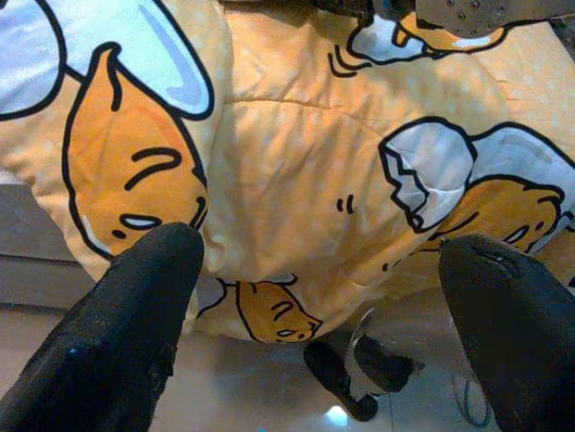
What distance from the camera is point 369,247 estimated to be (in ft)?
1.46

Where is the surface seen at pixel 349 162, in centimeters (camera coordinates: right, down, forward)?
(6.0, -5.2, 36.8)

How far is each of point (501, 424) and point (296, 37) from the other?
14.46 inches

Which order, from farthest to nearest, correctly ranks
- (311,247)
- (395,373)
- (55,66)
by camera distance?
(395,373)
(311,247)
(55,66)

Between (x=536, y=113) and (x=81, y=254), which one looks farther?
(x=536, y=113)

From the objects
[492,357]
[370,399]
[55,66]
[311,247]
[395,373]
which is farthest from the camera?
[370,399]

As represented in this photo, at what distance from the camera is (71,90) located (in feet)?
0.93

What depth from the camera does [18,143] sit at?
299mm

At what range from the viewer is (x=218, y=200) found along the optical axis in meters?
0.37

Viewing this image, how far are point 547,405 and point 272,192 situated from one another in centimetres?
31.9

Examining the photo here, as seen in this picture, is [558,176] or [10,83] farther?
[558,176]

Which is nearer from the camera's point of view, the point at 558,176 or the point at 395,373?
the point at 558,176

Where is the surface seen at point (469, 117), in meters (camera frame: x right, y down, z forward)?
(0.184, -0.099, 0.379)

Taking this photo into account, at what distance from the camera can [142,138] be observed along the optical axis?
0.943 ft

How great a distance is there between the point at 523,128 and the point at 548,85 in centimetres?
7.4

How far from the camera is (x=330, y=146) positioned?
36.0 cm

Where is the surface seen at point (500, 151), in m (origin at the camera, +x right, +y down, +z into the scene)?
(0.219, -0.066, 0.386)

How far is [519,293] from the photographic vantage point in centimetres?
7.2

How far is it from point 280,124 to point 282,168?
0.04m

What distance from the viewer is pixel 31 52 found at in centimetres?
28.3

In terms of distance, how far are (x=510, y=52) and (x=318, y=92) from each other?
0.781 ft

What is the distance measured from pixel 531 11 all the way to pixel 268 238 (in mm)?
285

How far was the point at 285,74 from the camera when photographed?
350 mm
